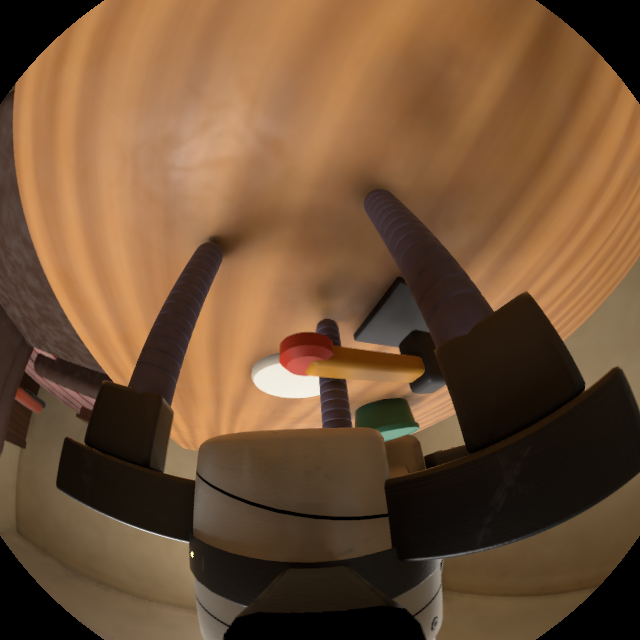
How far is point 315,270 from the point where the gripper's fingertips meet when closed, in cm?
1.1

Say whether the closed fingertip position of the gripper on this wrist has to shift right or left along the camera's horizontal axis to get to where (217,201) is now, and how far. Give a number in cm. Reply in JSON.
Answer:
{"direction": "left", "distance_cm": 4.3}

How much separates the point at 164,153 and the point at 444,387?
44.0 cm

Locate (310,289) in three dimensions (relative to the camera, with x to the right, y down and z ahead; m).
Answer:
(-0.006, -0.021, 0.156)

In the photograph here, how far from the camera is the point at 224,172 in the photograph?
9.0 centimetres

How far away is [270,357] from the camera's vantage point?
8.43 inches

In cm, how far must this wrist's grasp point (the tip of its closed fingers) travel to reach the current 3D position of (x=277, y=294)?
3.3

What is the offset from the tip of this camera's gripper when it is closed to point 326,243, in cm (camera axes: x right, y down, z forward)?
(1.3, -0.9, -0.7)

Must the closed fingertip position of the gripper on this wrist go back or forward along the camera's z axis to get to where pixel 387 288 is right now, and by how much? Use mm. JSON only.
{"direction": "forward", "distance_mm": 24}

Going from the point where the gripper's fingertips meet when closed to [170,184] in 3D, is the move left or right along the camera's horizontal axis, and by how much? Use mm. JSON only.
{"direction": "left", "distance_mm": 68}

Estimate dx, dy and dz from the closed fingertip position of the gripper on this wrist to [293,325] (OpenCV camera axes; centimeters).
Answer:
(-1.1, 3.9, 4.8)

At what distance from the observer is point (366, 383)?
0.287m

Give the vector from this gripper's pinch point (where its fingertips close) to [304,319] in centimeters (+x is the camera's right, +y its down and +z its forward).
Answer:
(-0.2, 3.4, 4.4)

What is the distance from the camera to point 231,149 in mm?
82

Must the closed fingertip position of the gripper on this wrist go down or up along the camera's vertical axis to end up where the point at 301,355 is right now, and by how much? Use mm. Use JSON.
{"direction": "down", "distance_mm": 52}

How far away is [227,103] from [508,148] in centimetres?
15.0

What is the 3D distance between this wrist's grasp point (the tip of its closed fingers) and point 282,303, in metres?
0.040

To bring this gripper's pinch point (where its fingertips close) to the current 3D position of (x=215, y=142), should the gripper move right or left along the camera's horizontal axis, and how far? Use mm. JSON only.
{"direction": "left", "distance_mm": 38}

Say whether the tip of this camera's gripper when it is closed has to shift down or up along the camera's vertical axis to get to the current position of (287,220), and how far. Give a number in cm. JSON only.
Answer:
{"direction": "up", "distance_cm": 1.8}
